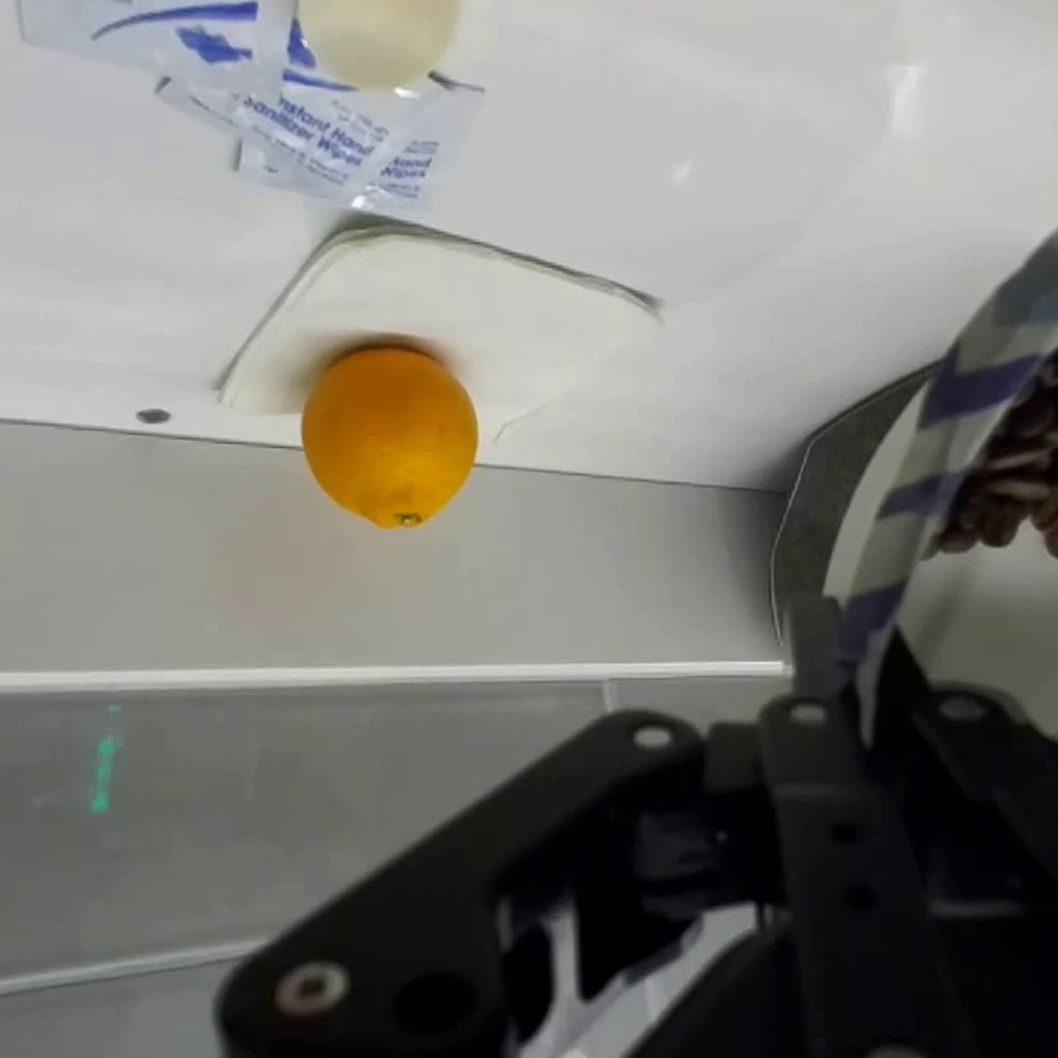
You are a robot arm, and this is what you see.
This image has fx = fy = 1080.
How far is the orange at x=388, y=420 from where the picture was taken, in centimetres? 37.8 centimetres.
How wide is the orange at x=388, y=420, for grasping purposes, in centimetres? 6.2 centimetres.
